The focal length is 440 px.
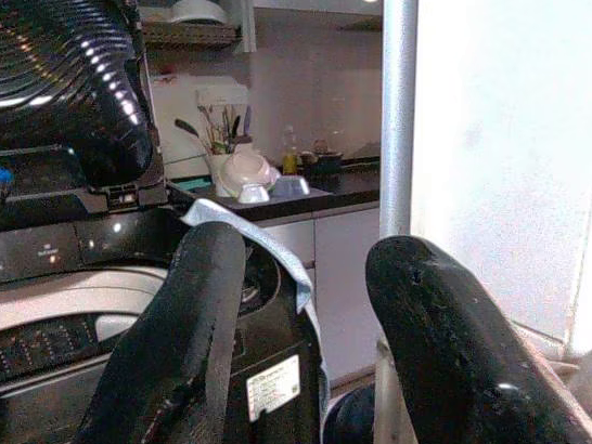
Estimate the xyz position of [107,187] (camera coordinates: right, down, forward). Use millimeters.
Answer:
(-276, -50, 626)

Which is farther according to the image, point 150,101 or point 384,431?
point 150,101

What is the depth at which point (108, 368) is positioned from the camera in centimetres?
6.2

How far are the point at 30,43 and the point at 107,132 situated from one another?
0.141m

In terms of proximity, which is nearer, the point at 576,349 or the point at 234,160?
the point at 576,349

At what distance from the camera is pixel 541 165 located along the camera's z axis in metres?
0.293

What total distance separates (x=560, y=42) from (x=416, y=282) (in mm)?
267

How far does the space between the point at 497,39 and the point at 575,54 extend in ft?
0.175

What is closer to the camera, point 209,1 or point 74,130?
point 74,130

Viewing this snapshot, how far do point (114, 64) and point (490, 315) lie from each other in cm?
63.3

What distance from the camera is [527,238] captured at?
1.010 ft

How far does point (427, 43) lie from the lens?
1.113 feet

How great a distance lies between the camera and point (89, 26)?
0.578 meters

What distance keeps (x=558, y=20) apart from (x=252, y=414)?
1.246 ft

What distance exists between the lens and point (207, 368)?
0.063 m

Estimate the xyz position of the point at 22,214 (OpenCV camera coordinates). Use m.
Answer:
(-0.379, -0.010, 0.583)

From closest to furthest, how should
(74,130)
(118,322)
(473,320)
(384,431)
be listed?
(473,320)
(384,431)
(74,130)
(118,322)

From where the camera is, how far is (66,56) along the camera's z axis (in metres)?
0.557

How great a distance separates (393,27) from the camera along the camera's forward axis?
1.154 ft

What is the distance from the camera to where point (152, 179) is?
0.651 m

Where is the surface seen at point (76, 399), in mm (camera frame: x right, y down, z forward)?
(-155, 125, 300)

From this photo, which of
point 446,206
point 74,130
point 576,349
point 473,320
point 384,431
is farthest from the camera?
point 74,130

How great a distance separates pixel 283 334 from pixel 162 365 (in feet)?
1.176
